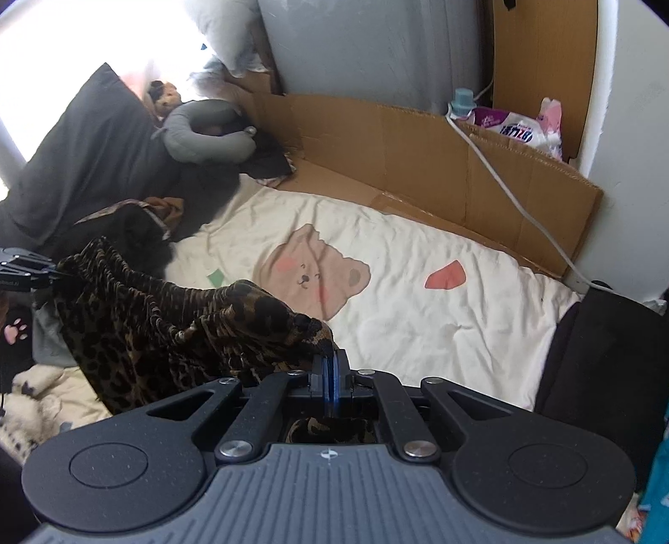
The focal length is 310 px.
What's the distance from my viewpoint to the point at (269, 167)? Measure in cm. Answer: About 82.7 centimeters from the camera.
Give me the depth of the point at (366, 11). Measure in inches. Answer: It's 17.8 inches away.
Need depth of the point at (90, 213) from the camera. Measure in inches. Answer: 26.6 inches.
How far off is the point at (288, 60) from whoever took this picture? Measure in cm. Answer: I'd estimate 67.1 centimeters.
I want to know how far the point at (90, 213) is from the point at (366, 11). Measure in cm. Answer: Estimated: 84.2 centimeters.
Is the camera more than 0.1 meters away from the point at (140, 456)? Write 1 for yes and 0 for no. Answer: 0
